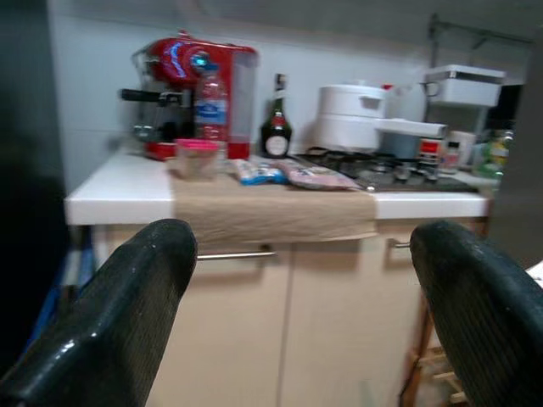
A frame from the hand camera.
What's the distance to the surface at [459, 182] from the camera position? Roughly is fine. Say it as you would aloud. seventy-six centimetres
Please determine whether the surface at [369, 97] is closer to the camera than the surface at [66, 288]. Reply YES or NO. NO
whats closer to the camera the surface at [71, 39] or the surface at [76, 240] the surface at [76, 240]
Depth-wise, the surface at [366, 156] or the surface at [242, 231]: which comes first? the surface at [242, 231]
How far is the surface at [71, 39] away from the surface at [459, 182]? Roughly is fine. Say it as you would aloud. ninety-nine centimetres
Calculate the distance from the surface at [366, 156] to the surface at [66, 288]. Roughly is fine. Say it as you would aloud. seventy-six centimetres
